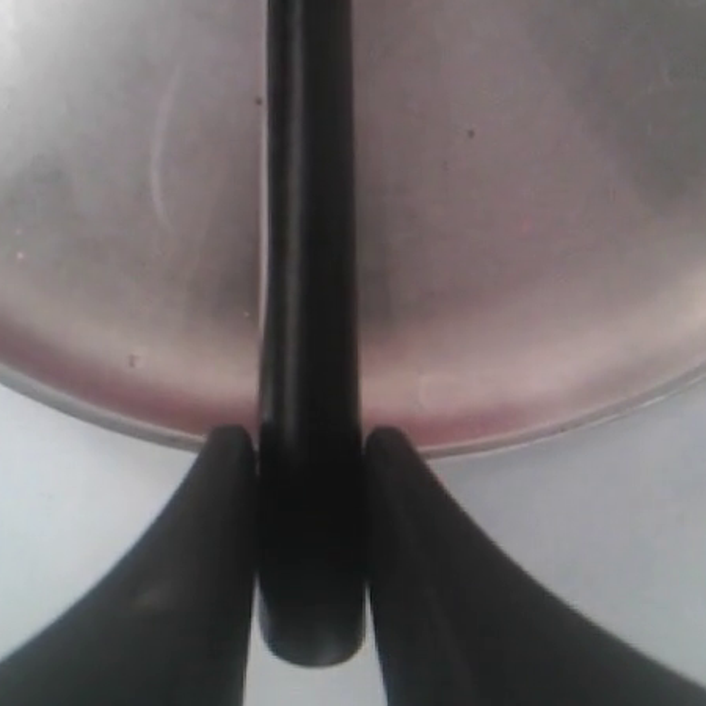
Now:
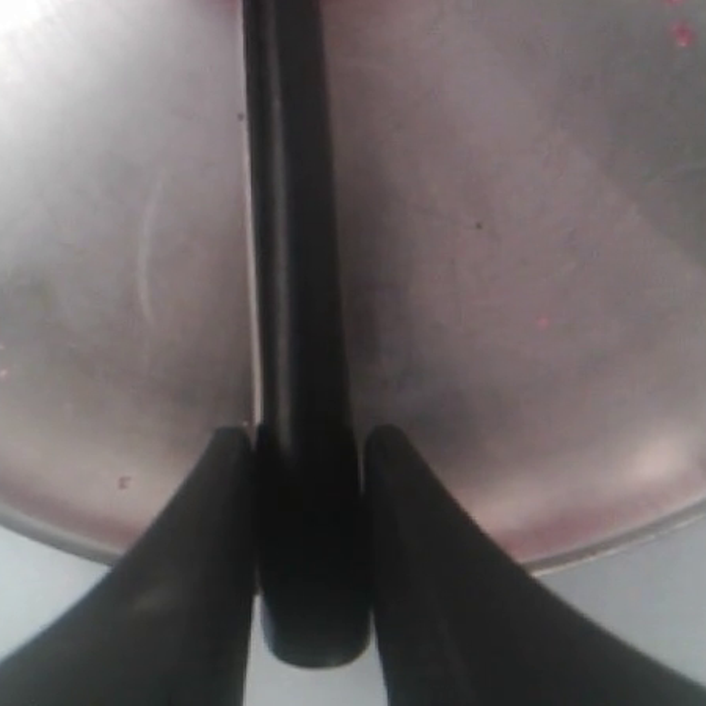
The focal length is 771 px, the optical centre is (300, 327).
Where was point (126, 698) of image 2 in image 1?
on the gripper
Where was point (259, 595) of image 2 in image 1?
on the gripper
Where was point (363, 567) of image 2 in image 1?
on the gripper
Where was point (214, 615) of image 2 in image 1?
on the gripper
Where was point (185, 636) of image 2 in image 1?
on the gripper
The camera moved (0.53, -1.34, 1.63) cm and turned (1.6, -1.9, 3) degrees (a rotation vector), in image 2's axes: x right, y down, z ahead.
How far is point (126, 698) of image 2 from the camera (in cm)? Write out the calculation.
Match in image 1: it moves with the camera, so can't triangulate
Depth by eye ≈ 5.9 cm
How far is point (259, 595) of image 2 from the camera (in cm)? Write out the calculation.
Match in image 1: it moves with the camera, so can't triangulate
Depth by eye ≈ 7.6 cm
